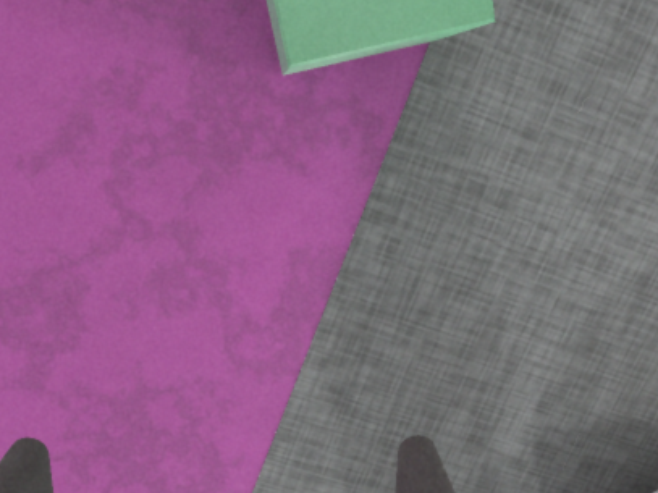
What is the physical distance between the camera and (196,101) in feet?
0.647

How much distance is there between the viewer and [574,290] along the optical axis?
0.230 m

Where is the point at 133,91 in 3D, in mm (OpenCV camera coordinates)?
(-68, -54, 194)

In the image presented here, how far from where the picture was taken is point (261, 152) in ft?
0.670

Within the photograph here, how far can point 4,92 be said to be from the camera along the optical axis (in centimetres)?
18.9

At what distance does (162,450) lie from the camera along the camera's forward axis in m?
0.230

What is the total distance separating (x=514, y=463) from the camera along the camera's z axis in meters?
0.248

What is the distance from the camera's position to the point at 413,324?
0.744 feet

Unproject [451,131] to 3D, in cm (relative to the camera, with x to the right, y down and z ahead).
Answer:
(4.4, -4.1, 20.9)

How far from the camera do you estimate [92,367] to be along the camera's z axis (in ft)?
0.715

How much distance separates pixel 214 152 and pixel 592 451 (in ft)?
0.649

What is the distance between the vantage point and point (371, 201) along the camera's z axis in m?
0.212

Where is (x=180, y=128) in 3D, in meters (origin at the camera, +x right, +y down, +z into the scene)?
(-0.052, -0.042, 0.199)
